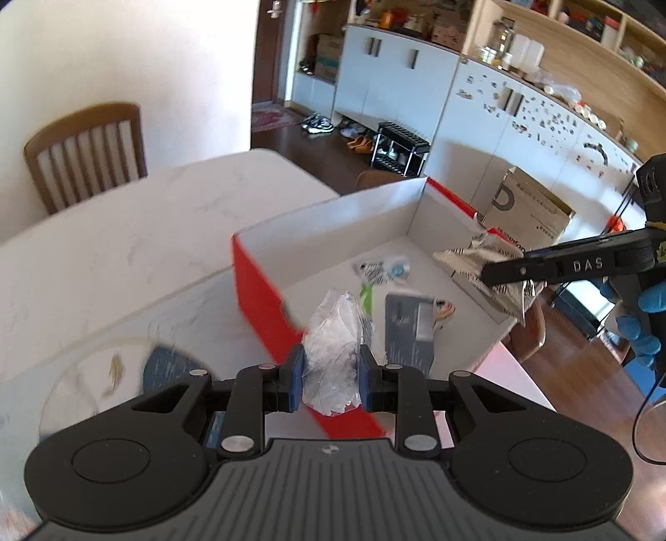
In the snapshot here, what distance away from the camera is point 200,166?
530mm

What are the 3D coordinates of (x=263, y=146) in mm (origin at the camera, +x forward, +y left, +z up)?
(2196, 504, 986)

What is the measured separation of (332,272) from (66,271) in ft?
1.262

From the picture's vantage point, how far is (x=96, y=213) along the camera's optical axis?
1.342ft

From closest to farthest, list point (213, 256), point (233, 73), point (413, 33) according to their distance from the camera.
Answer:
point (213, 256) → point (233, 73) → point (413, 33)

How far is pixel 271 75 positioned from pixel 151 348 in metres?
3.185

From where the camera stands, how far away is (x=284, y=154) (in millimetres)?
2151

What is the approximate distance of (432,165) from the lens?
6.428 feet

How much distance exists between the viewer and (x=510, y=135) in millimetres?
1426

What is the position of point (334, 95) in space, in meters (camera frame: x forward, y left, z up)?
(2.347, -0.038, 1.543)

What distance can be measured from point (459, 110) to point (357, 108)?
0.914 m

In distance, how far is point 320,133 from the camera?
2.472 metres

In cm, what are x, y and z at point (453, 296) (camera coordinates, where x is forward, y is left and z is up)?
(40.0, -16.8, -2.7)

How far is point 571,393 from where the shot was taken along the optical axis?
115.5cm

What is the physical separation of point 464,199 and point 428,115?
609 millimetres

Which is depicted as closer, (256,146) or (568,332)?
(568,332)

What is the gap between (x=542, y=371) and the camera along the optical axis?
1239mm

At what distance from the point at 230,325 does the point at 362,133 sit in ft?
7.918

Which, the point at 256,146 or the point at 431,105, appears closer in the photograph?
the point at 431,105

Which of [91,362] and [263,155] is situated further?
[263,155]

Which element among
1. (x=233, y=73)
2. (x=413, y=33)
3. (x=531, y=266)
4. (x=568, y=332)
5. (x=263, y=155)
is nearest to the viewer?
(x=531, y=266)

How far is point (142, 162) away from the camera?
2.944ft

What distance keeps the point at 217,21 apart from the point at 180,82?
0.271 meters
